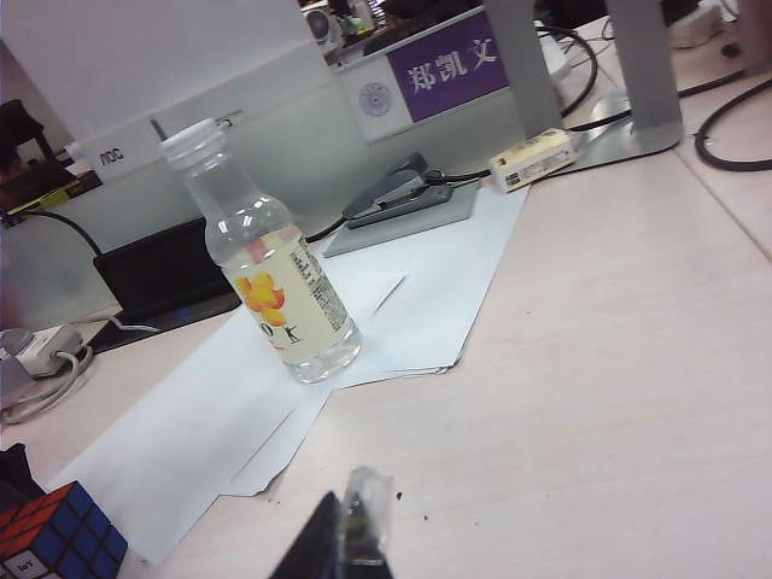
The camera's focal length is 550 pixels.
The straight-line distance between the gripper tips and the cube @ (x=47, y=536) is 29.4 cm.
